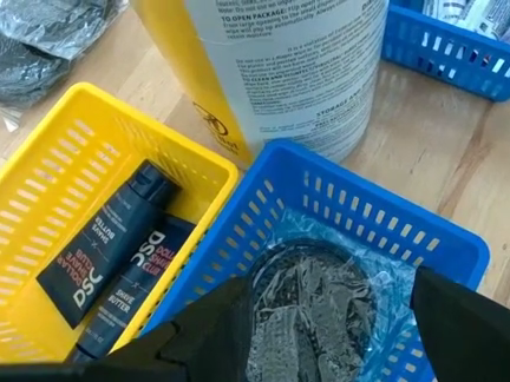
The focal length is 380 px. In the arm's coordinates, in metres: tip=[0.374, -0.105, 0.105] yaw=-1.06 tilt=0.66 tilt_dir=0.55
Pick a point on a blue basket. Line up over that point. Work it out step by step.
Blue basket: at (453, 54)
Going straight down, the gripper lands at: (322, 308)
Offset right in the image ≈ 0.077 m
Offset up in the image ≈ 0.138 m
Image right, in the arm's axes = (cos(yaw), sin(yaw)) = (cos(-1.06), sin(-1.06)) = (0.489, -0.872)
Image up, in the arm's axes = (-sin(yaw), cos(yaw)) = (0.872, 0.489)
Move = offset right × image right + offset up × image up = 0.077 × (0.489, -0.872) + 0.138 × (0.872, 0.489) = (0.158, 0.000) m
Target = tip + move = (0.374, -0.105) + (0.158, 0.000) = (0.532, -0.105) m
Length of the move = √(0.158² + 0.000²) = 0.158 m
Lined up before moving (within 0.02 m)? 0.158 ≥ 0.02, so no
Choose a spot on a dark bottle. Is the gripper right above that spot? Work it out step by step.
Dark bottle: at (86, 264)
Going straight down, the gripper lands at: (322, 308)
Offset right in the image ≈ -0.136 m
Offset up in the image ≈ 0.026 m
Image right, in the arm's axes = (cos(yaw), sin(yaw)) = (cos(-1.06), sin(-1.06)) = (0.489, -0.872)
Image up, in the arm's axes = (-sin(yaw), cos(yaw)) = (0.872, 0.489)
Move = offset right × image right + offset up × image up = -0.136 × (0.489, -0.872) + 0.026 × (0.872, 0.489) = (-0.044, 0.131) m
Target = tip + move = (0.374, -0.105) + (-0.044, 0.131) = (0.330, 0.026) m
Length of the move = √((-0.044)² + 0.131²) = 0.138 m
Lined up (within 0.02 m)? 0.138 ≥ 0.02, so no
